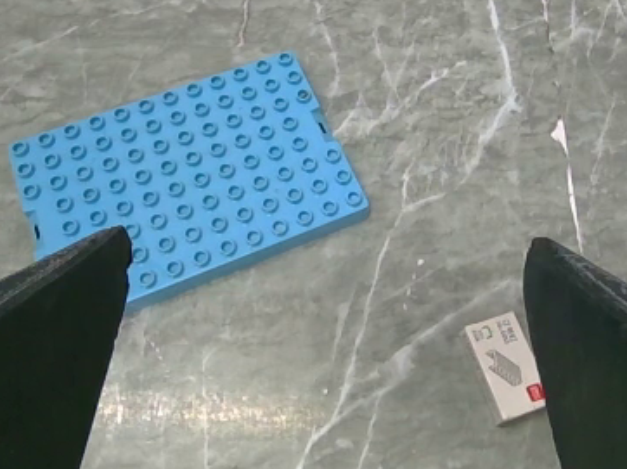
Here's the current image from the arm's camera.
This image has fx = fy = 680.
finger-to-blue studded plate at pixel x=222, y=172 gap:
279 mm
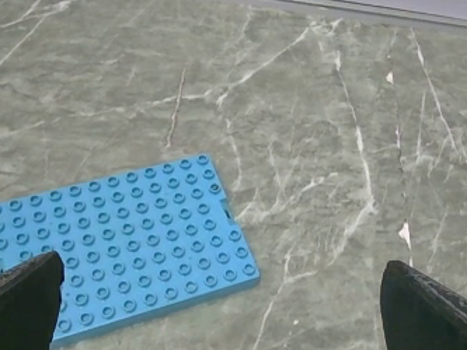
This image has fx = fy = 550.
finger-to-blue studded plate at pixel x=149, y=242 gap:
296 mm
